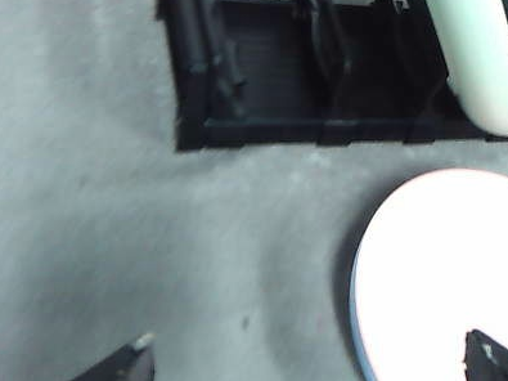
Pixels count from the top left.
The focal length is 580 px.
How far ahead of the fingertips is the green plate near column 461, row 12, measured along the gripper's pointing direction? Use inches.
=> ~8.0 in
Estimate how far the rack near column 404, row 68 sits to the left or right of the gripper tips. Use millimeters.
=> 64 mm right
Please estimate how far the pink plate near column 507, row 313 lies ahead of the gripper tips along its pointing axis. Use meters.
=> ~0.225 m
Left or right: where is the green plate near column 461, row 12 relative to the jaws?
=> right
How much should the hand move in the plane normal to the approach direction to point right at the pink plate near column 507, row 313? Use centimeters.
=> 12.5 cm right, 12.3 cm down
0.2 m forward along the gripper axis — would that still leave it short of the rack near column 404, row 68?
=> yes
